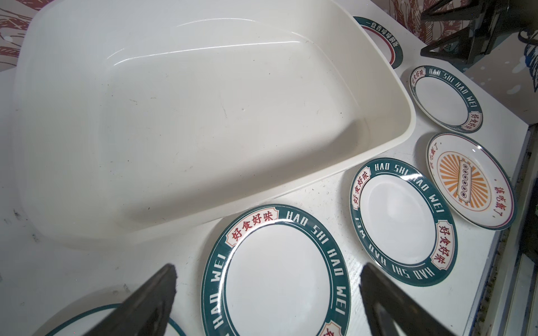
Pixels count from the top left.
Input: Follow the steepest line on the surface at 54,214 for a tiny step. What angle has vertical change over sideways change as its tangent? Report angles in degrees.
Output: 81
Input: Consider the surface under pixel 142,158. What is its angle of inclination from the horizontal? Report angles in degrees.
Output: 5
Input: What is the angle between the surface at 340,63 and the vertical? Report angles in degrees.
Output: 10
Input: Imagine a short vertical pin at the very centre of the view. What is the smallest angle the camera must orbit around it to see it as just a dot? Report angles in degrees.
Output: 27
